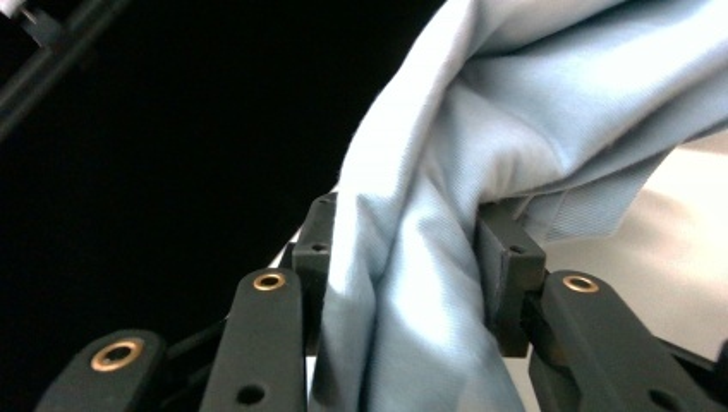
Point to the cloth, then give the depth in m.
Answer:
[412,290], 0.072 m

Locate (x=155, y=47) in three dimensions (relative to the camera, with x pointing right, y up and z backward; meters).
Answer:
(-0.409, 0.312, -0.730)

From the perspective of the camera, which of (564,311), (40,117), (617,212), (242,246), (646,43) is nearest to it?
(564,311)

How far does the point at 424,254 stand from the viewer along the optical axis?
0.07 m

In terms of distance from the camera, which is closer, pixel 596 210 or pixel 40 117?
pixel 596 210

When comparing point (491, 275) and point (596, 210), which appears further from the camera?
point (596, 210)

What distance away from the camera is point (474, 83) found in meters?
0.10

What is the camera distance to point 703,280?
15.9cm

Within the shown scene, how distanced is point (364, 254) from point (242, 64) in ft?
2.77

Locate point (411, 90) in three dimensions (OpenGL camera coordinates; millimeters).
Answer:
(10, 24, -78)

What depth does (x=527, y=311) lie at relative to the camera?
7.4 cm

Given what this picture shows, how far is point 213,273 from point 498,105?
930 mm

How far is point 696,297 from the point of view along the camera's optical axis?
157 millimetres

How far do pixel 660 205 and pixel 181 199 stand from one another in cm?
86.5

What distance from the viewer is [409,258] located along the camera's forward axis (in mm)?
74

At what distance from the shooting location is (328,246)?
0.08 meters

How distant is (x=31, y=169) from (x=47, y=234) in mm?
139

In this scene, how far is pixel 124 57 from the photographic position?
0.71 m
